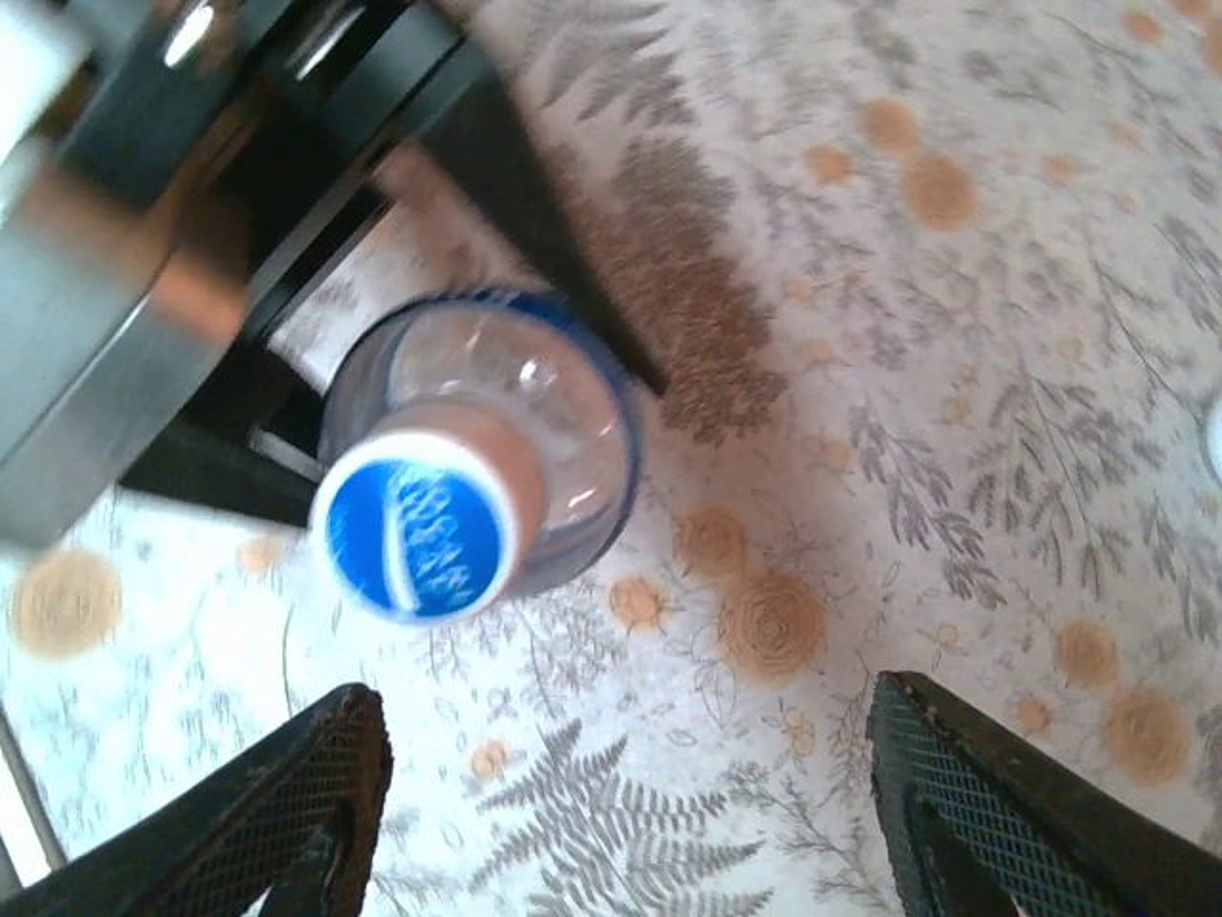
Prompt: Give me the range from the camera to the blue-topped cap. Answer in millimetres.
Response: 98 millimeters

Prompt: I'm curious how wide the blue-topped cap is. Answer in millimetres.
Response: 27 millimeters

